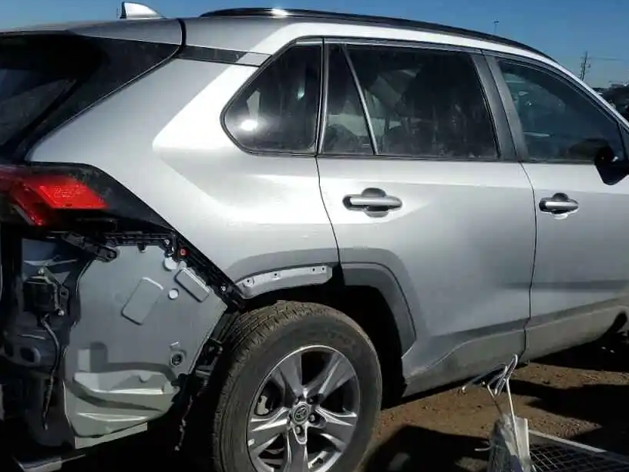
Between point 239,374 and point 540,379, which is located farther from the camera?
point 540,379

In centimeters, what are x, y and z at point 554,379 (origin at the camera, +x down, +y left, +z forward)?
(85, -141, 481)

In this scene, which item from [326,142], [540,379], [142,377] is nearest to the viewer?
[142,377]

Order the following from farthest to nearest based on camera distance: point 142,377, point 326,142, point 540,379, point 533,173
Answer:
point 540,379 → point 533,173 → point 326,142 → point 142,377

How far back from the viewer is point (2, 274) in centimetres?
253

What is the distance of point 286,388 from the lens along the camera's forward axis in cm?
296

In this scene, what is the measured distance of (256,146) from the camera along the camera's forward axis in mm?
2885

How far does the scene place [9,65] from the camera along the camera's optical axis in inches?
120

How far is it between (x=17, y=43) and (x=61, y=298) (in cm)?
117

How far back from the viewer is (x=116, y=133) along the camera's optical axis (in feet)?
8.51

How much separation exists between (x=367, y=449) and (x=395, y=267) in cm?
81

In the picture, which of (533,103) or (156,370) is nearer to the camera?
(156,370)

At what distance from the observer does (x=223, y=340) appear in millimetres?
2776

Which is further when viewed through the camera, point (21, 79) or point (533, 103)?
point (533, 103)

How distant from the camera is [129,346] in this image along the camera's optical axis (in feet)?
8.33

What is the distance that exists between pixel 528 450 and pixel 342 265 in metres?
0.93

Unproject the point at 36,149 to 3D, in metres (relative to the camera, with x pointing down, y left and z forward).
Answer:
(-0.28, 0.88, 2.53)

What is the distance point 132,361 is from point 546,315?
2.15 meters

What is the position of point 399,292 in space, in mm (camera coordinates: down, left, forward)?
(224, -335, 3192)

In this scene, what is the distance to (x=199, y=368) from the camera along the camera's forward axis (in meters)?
2.73

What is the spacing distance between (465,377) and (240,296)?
4.57 feet

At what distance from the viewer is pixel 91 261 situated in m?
2.46

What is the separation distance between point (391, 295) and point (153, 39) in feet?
4.33
